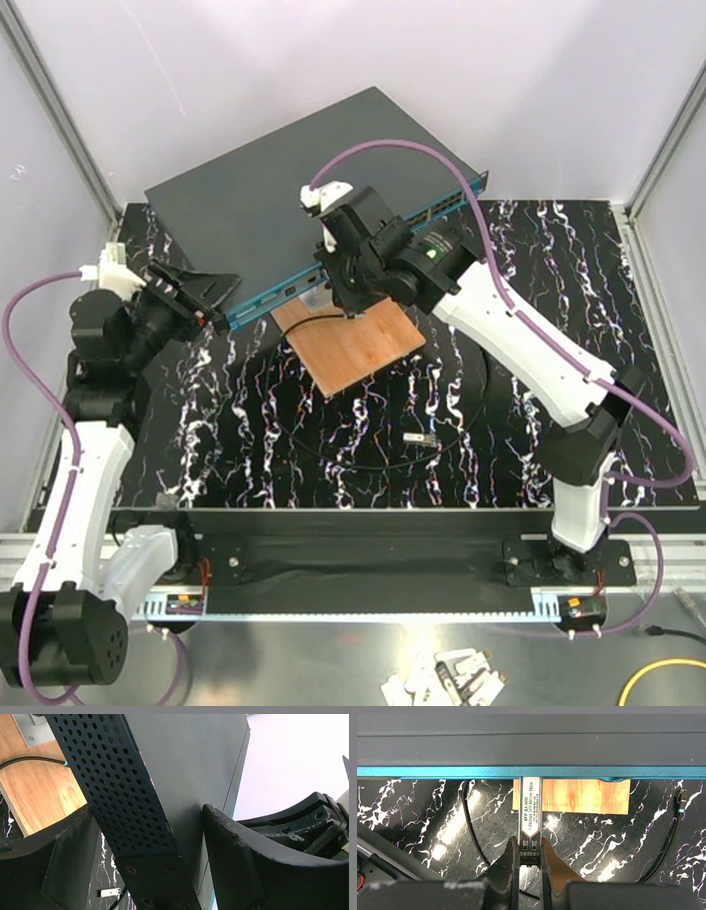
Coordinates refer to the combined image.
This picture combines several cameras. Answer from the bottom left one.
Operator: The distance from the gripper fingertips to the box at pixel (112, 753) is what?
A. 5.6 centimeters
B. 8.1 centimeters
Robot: A
